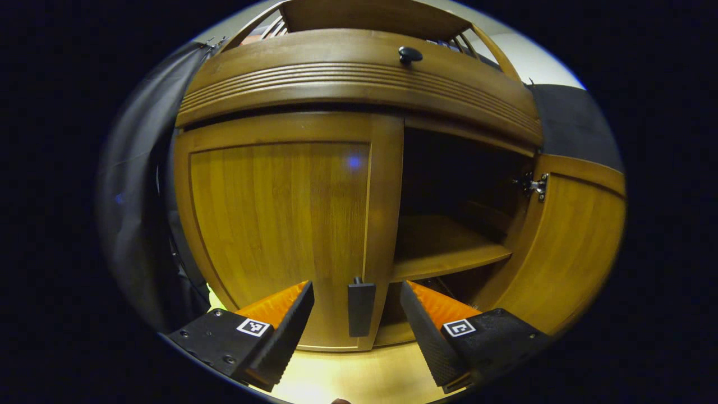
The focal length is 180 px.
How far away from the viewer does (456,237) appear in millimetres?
362

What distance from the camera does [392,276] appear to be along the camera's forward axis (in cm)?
22.9

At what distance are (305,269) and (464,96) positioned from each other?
293mm

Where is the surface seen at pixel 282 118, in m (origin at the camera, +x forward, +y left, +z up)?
(0.138, 0.071, 0.090)

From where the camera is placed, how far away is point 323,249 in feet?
0.606

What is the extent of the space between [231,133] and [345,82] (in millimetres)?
123

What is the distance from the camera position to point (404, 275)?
0.764ft

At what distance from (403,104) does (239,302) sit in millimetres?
368

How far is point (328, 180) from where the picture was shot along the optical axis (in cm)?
16.4

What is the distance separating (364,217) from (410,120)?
12.2 cm

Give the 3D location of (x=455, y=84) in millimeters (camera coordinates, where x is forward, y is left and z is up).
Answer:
(141, -112, 158)

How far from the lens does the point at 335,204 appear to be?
0.562ft

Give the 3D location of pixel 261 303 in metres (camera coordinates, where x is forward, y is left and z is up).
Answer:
(0.093, 0.067, -0.078)

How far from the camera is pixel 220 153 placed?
13.6 cm

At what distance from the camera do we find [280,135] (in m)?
0.143

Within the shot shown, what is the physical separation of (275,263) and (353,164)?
0.151m

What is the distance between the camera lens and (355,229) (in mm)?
182

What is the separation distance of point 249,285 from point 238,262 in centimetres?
4.6
